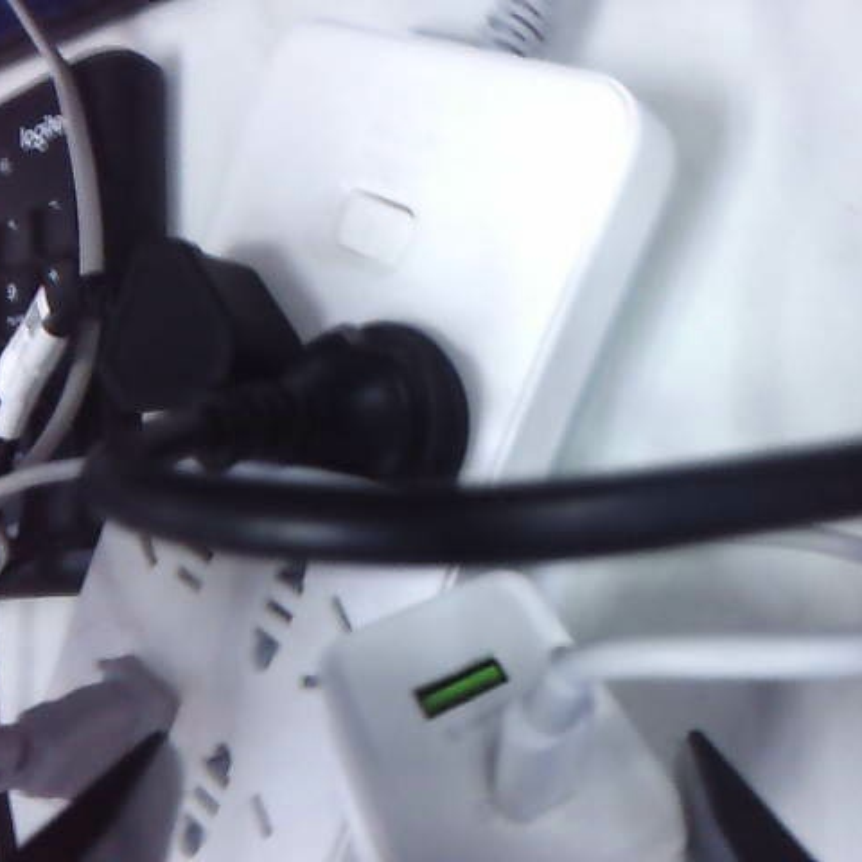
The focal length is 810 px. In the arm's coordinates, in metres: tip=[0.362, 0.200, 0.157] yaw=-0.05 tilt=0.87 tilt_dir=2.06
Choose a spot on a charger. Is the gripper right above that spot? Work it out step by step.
Charger: pixel (478, 737)
Spot straight below the gripper: (427, 746)
Gap right in the picture ≈ 0.005 m
Gap up in the picture ≈ 0.001 m
Picture right, in the arm's axes = (cos(yaw), sin(yaw)) = (cos(-0.05), sin(-0.05)) = (0.999, -0.050)
Picture up, in the arm's axes = (-sin(yaw), cos(yaw)) = (0.050, 0.999)
Move = gap right × picture right + gap up × picture up = 0.005 × (0.999, -0.050) + 0.001 × (0.050, 0.999) = (0.005, 0.001) m
Target = tip + move = (0.362, 0.200) + (0.005, 0.001) = (0.367, 0.201) m
Length of the move = √(0.005² + 0.001²) = 0.005 m
Lined up (within 0.02 m)? 0.005 < 0.02, so yes
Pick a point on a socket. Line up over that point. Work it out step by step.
Socket: pixel (216, 636)
Spot straight below the gripper: (427, 746)
Gap right in the picture ≈ -0.077 m
Gap up in the picture ≈ 0.005 m
Picture right, in the arm's axes = (cos(yaw), sin(yaw)) = (cos(-0.05), sin(-0.05)) = (0.999, -0.050)
Picture up, in the arm's axes = (-sin(yaw), cos(yaw)) = (0.050, 0.999)
Move = gap right × picture right + gap up × picture up = -0.077 × (0.999, -0.050) + 0.005 × (0.050, 0.999) = (-0.077, 0.009) m
Target = tip + move = (0.362, 0.200) + (-0.077, 0.009) = (0.285, 0.209) m
Length of the move = √((-0.077)² + 0.009²) = 0.078 m
Lined up already (within 0.02 m)? 0.078 ≥ 0.02, so no
